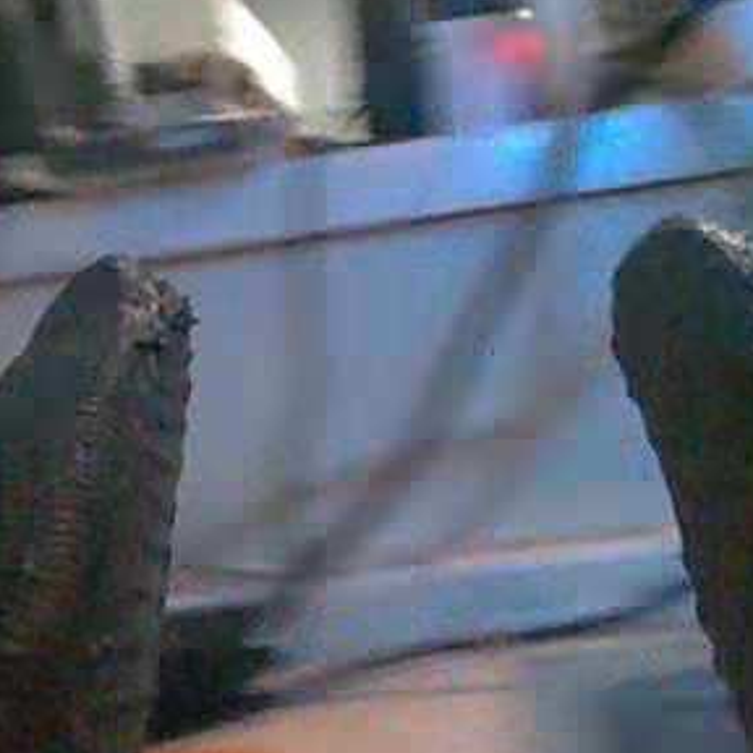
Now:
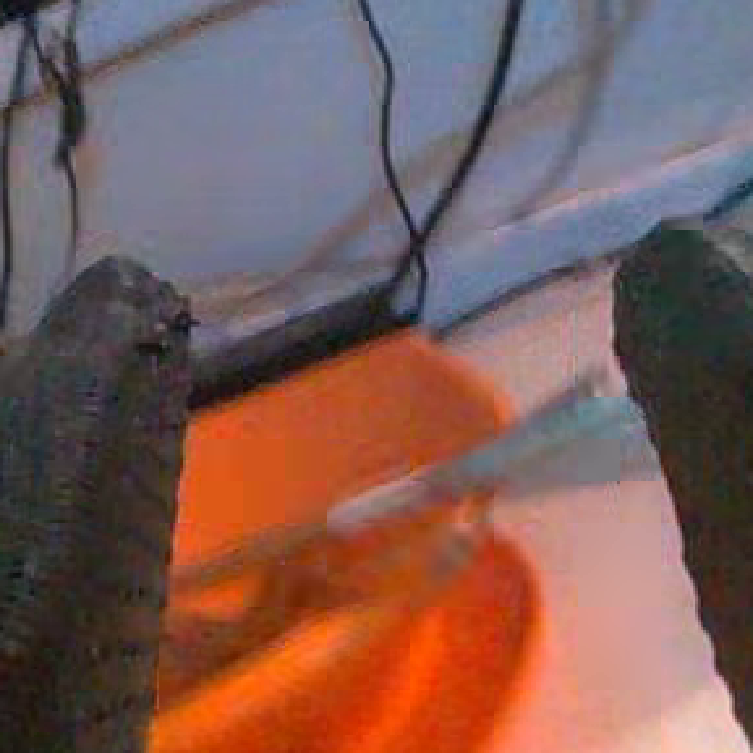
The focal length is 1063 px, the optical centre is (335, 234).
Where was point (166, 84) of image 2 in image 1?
hidden
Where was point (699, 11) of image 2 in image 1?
hidden
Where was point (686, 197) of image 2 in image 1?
[604, 583]
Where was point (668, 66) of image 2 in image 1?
[609, 440]
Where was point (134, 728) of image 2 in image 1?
on the gripper
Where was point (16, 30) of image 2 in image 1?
out of view
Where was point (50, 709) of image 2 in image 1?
on the gripper
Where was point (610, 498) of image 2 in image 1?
out of view
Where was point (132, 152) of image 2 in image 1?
hidden
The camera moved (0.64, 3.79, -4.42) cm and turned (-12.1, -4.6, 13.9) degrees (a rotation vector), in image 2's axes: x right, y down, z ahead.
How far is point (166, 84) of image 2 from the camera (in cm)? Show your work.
Same point in image 1: hidden, so can't triangulate
Estimated depth ~ 55.8 cm
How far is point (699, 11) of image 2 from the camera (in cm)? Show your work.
Same point in image 1: hidden, so can't triangulate
Estimated depth ~ 50.4 cm
